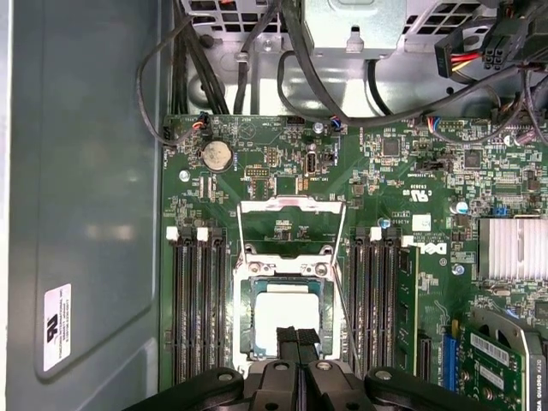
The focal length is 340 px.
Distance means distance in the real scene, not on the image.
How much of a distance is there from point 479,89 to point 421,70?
4.6 cm

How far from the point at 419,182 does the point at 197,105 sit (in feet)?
0.569

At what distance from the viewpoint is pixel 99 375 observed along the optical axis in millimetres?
165

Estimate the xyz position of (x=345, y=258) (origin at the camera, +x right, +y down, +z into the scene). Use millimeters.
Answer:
(50, 34, 239)

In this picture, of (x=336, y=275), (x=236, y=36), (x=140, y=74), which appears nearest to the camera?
(x=140, y=74)

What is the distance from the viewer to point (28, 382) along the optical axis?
11.8 cm

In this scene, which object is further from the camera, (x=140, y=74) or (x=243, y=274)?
(x=243, y=274)

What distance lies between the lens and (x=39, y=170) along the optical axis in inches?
4.71

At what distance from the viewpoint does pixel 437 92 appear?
25.3 centimetres

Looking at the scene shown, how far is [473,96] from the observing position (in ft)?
0.826

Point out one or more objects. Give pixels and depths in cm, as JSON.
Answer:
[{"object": "cpu", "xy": [287, 316], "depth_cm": 23.1}]

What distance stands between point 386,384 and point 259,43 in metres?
0.237

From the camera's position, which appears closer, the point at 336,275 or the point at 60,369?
the point at 60,369

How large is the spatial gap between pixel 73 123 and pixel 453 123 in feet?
0.771

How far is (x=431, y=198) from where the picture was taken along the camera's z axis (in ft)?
0.784

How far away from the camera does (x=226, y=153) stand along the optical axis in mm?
235

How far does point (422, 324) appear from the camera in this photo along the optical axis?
0.783 ft

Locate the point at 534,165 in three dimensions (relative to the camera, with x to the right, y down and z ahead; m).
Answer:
(0.185, -0.031, 0.238)
